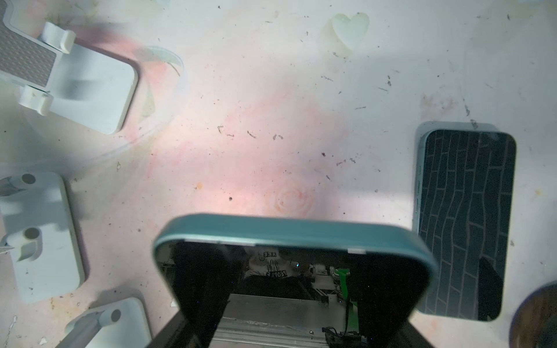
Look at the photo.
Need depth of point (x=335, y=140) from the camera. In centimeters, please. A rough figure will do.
The depth is 18 centimeters.
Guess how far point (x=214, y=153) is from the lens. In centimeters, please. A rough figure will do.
About 19 centimeters from the camera.
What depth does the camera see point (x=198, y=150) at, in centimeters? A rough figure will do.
Close to 19 centimeters.
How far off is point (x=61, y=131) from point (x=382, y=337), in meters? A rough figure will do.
About 0.31 meters.
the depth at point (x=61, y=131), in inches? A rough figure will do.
Approximately 8 inches.
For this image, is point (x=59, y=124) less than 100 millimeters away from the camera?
no
